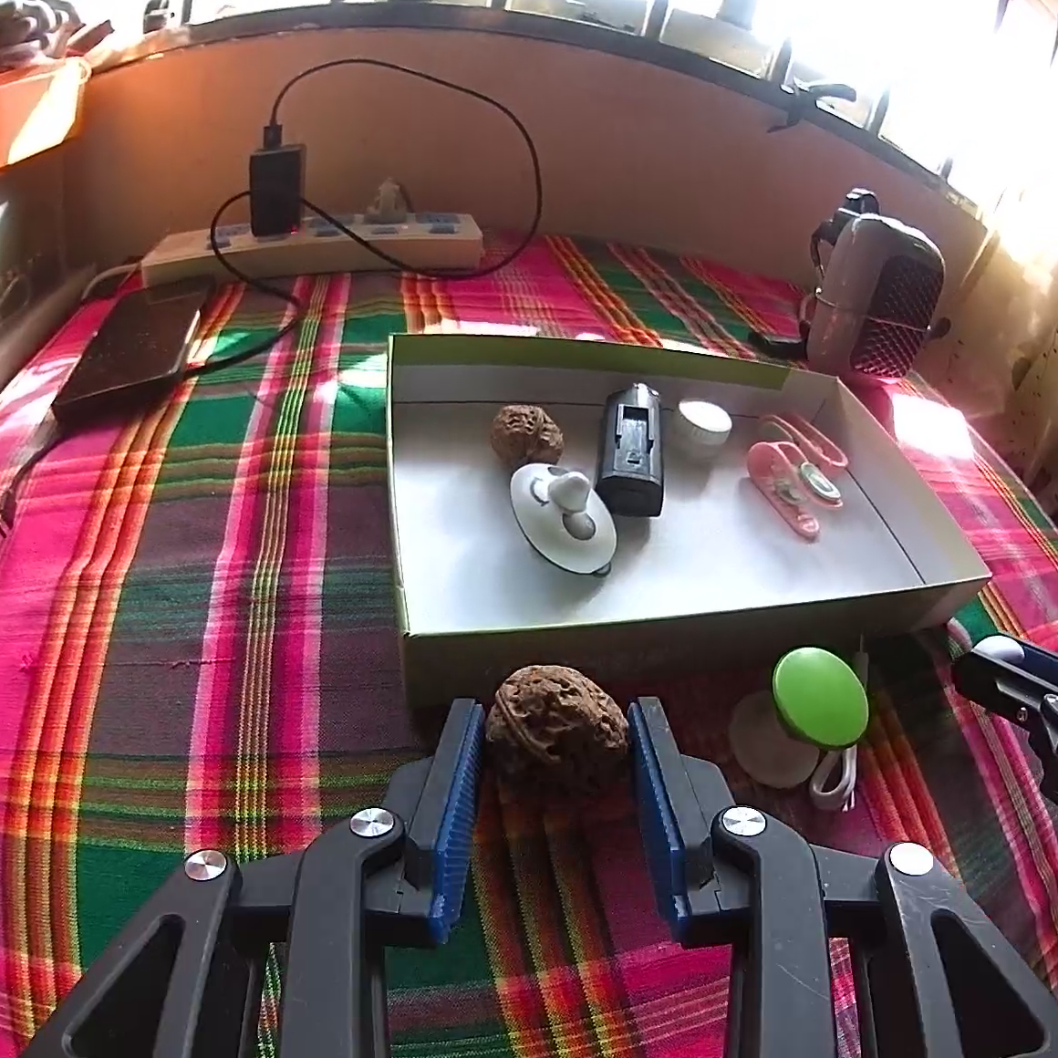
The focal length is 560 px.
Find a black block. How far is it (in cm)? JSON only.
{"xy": [632, 450], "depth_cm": 21.0}
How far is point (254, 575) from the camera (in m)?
0.17
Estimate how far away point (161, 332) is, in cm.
23.4
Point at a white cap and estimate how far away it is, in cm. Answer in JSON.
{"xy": [705, 427], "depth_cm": 23.7}
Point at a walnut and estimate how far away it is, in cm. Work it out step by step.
Location: (524, 436)
Edges: (490, 441), (559, 429)
Size in pixels = sqrt((559 - 490)**2 + (441 - 429)**2) = 70 px
Physical size ~ 2.6 cm
Depth = focal length * physical size / size in pixels = 560 * 2.6 / 70 = 20.8 cm
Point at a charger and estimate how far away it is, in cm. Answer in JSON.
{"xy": [277, 192], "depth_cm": 29.4}
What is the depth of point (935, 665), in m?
0.20
